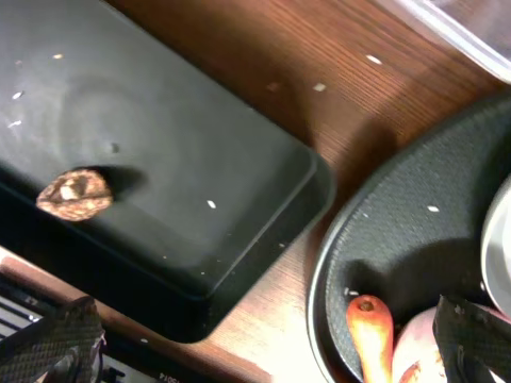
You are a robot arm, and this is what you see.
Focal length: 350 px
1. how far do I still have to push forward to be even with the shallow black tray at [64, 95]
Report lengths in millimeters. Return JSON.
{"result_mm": 165}
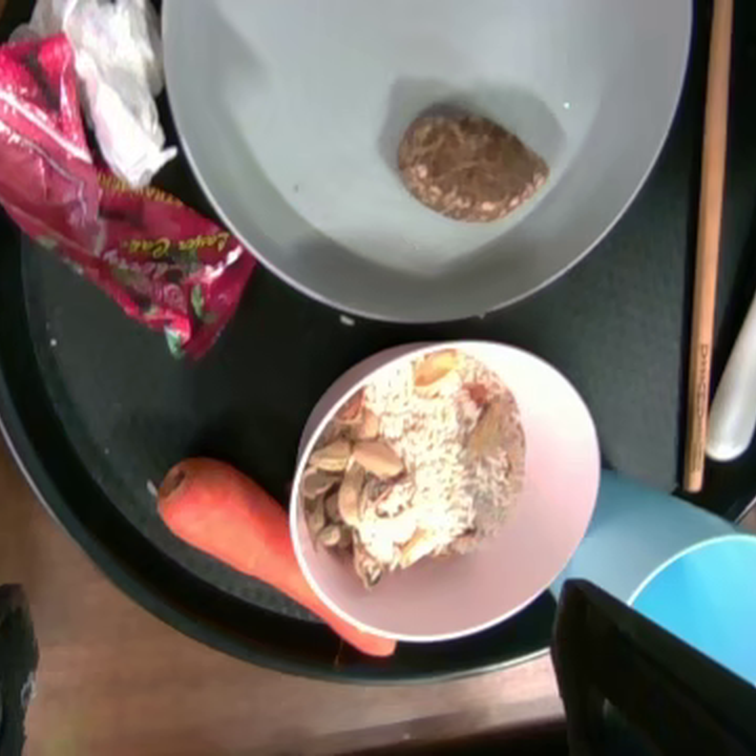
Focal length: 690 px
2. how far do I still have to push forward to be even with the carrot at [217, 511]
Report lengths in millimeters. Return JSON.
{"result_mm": 130}
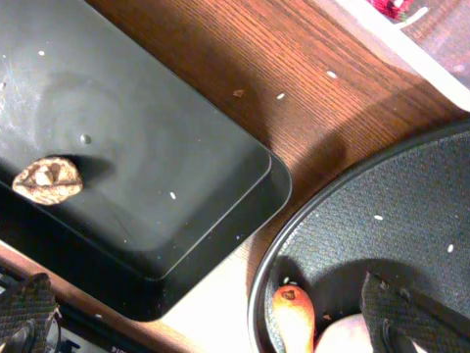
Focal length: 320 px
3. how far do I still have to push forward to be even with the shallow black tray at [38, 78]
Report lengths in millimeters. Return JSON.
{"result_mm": 164}
